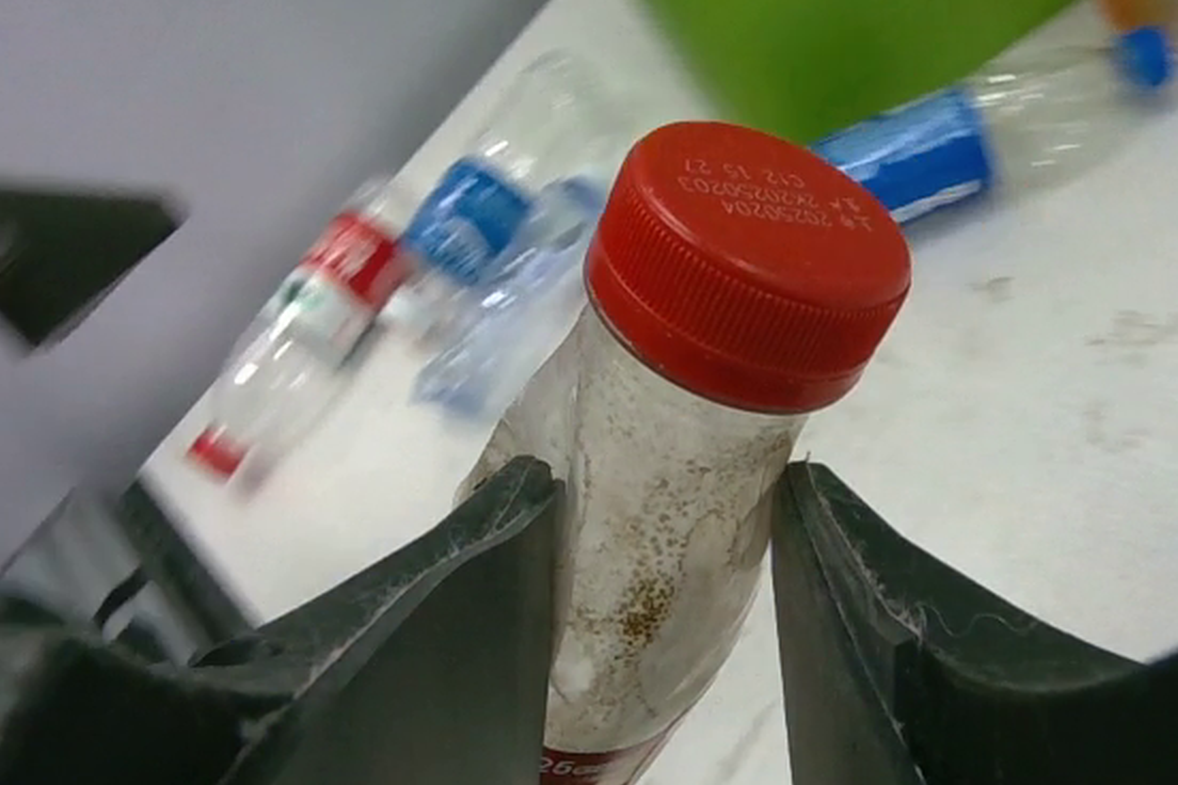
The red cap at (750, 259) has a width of 4 cm.
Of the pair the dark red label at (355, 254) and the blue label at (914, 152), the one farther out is the dark red label.
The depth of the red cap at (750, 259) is 10 cm.
